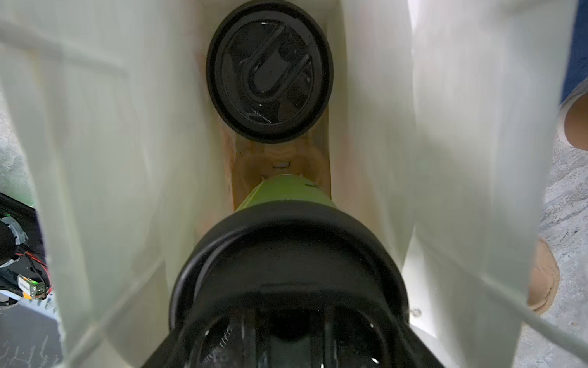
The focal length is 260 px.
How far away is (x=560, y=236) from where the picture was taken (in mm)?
360

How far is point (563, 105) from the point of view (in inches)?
12.68

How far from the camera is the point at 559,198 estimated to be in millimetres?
347

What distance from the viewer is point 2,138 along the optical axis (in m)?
0.309

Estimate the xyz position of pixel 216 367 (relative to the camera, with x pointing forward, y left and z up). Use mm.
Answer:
(69, 20, -45)

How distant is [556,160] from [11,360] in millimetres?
781

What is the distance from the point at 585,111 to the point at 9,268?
712 mm

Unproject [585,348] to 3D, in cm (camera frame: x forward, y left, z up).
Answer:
(40.1, -43.4, -23.0)

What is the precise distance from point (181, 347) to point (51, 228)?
4.4cm

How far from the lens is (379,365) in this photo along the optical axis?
0.073m

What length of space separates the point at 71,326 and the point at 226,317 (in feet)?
0.150

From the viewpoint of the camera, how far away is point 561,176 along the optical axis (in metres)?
0.341

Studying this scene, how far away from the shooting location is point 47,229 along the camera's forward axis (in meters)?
0.066

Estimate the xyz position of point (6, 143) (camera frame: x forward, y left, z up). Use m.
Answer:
(0.310, 0.348, 0.046)

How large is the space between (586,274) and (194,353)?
21.13 inches

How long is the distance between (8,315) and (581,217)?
0.783 metres

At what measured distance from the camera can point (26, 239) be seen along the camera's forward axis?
1.067 feet

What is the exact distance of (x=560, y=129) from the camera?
1.065 feet
